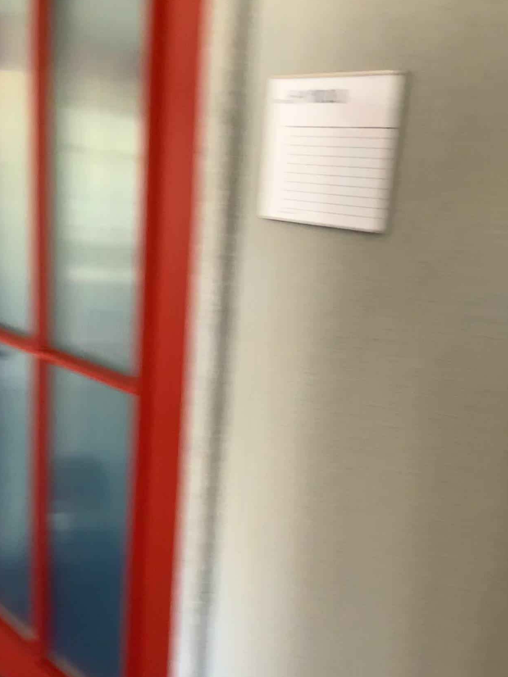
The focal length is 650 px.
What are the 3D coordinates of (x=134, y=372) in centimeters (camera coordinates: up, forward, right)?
(-7, 135, -25)

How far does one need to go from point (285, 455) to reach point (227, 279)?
30cm

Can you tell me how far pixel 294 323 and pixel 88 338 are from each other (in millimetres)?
729

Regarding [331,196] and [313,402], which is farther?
[313,402]

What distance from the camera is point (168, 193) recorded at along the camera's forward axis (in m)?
1.21

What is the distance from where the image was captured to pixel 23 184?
77.9 inches

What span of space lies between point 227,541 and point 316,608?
20cm

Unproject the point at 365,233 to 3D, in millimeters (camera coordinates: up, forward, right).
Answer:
(149, 925, 159)

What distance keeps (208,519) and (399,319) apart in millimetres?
535

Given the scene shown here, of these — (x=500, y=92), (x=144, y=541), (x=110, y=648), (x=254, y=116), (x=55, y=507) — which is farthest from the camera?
(x=55, y=507)

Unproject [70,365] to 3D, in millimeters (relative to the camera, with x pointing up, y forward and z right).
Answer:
(-67, 1605, -450)

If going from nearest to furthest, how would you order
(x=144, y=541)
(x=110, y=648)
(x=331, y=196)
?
(x=331, y=196)
(x=144, y=541)
(x=110, y=648)

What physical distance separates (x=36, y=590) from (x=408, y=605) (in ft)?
4.17

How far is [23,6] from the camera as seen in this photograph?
188 centimetres

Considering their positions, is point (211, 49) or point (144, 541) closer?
point (211, 49)

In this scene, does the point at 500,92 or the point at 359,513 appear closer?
the point at 500,92

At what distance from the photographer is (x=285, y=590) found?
3.67 ft

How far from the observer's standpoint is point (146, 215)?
1183mm

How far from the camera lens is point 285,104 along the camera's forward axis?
968 mm

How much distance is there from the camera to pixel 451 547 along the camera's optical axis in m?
0.90

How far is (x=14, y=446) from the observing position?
7.27ft

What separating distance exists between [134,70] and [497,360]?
69.6 inches

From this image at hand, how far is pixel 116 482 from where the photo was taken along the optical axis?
1.58 metres
